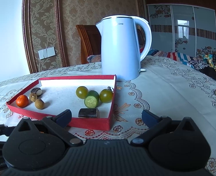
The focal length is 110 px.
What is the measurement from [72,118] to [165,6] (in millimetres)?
3812

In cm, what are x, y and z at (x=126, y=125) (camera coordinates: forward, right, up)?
(19.1, 3.5, -7.2)

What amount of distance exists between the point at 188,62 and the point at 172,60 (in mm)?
560

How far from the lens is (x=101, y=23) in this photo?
1.083 ft

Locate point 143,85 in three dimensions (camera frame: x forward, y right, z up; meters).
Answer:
(0.330, 0.115, 0.008)

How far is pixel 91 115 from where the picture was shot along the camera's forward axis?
0.180 meters

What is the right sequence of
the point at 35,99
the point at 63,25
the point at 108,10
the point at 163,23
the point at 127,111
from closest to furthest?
the point at 127,111, the point at 35,99, the point at 63,25, the point at 108,10, the point at 163,23

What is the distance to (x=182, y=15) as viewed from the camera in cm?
204.1

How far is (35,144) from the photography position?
0.045 metres

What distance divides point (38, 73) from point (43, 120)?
643mm

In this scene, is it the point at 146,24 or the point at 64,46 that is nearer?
the point at 146,24

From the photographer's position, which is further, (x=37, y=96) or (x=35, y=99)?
(x=37, y=96)

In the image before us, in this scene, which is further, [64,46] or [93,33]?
[93,33]

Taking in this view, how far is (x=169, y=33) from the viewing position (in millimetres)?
2644

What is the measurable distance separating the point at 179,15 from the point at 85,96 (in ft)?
12.001

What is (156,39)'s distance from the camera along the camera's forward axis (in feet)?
9.923

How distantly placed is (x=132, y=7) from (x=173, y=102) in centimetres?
257.3

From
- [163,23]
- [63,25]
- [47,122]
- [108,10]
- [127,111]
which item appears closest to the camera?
[47,122]

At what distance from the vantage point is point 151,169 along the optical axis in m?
0.035

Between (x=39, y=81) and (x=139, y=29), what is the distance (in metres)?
2.662

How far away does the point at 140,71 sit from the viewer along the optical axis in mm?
443

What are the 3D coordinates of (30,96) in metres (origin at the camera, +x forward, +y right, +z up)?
(0.272, -0.242, -0.028)

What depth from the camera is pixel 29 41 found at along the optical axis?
0.705m
